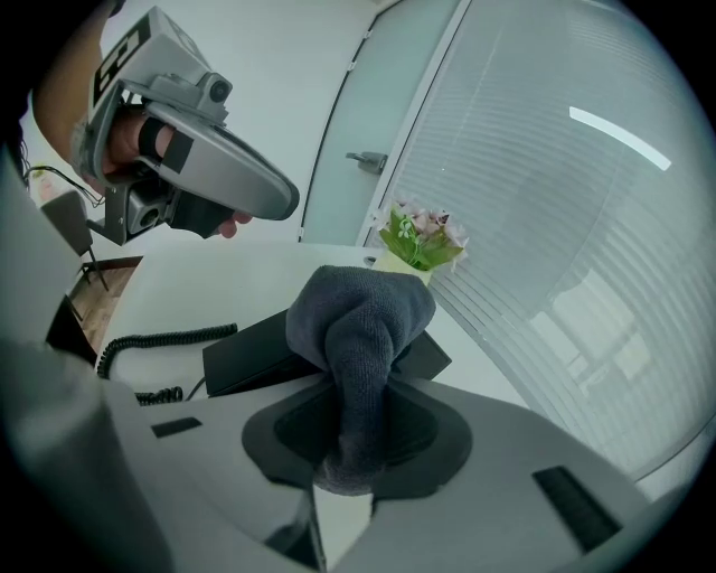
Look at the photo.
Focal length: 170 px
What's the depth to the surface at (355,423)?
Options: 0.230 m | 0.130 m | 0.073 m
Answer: 0.073 m
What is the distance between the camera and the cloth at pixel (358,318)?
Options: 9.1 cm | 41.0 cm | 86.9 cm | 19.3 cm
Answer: 9.1 cm
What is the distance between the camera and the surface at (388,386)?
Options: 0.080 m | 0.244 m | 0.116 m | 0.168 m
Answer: 0.080 m
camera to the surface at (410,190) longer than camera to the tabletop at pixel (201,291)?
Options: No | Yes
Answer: Yes
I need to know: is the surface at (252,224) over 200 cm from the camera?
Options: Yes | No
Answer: No
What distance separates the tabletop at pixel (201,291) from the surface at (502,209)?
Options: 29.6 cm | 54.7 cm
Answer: 54.7 cm
